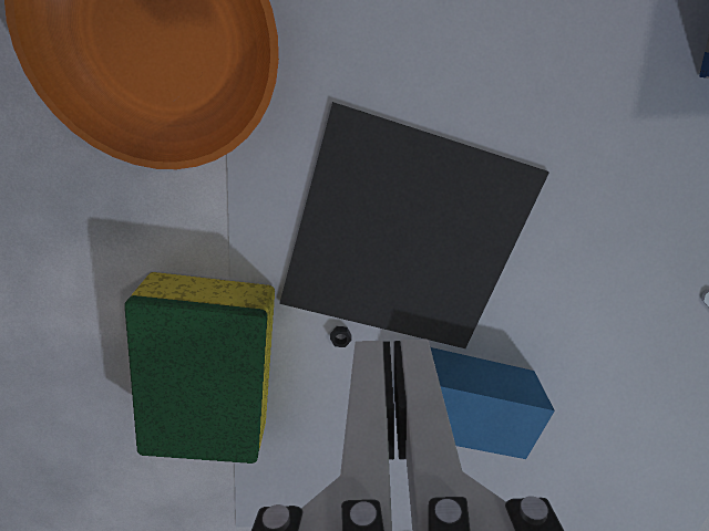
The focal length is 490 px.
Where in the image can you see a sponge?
(199, 366)

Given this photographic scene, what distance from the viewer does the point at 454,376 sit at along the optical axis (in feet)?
0.787

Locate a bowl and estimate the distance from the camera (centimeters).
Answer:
[151, 72], 19.5 centimeters

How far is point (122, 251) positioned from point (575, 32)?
220mm

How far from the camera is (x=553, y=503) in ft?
1.028

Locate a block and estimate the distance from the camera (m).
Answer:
(492, 404), 0.235 m

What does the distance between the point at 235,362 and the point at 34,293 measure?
10.6 cm

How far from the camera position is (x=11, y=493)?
0.307 m

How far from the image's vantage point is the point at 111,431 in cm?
28.5

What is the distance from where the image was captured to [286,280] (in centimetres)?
23.7

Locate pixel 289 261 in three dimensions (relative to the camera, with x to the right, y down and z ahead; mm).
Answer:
(-31, -2, 236)

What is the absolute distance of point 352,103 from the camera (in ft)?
0.666

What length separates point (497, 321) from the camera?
0.250 m

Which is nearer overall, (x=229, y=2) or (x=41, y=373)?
(x=229, y=2)

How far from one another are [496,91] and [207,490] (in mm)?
281

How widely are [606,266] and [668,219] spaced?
3.5 cm

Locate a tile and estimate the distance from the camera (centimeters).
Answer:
[407, 228], 22.5 centimeters

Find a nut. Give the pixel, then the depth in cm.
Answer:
[340, 341], 25.4 cm

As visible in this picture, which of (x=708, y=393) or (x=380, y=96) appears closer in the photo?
(x=380, y=96)

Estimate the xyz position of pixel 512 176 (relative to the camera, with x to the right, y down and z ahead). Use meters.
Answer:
(0.071, -0.040, 0.213)

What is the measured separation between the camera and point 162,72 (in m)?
0.195
